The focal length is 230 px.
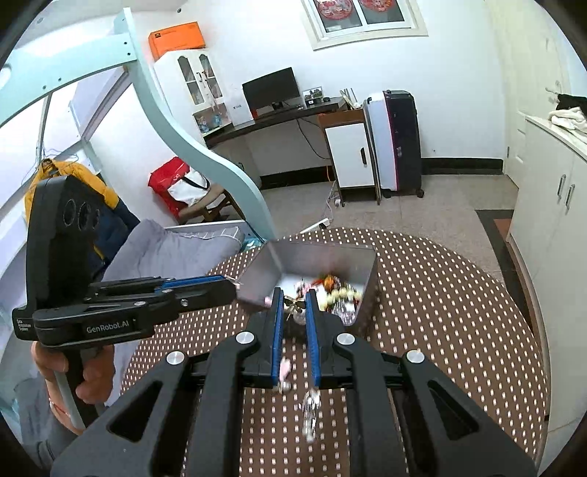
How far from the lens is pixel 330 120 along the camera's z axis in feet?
4.236

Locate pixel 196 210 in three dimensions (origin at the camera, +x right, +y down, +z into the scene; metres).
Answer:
(-0.690, -0.209, 1.506)

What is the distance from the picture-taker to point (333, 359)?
2.89 inches

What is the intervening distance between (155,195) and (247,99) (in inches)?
47.33

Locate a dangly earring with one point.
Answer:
[294,310]

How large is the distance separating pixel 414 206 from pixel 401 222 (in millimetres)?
214

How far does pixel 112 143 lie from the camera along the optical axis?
113.0 centimetres

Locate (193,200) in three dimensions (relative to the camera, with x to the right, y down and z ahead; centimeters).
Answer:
(-73.7, -29.5, 155.9)

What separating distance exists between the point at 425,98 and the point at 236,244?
1885 mm

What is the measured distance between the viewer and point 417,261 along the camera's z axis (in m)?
0.270

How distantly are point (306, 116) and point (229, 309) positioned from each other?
4.935ft

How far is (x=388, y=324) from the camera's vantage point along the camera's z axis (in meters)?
0.219

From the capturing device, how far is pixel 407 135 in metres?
1.247

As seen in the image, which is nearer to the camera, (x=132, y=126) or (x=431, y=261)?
(x=431, y=261)

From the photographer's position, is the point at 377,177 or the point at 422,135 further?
the point at 422,135

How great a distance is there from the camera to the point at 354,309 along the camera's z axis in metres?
0.247

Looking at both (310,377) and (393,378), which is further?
(310,377)

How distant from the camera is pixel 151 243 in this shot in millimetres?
1025
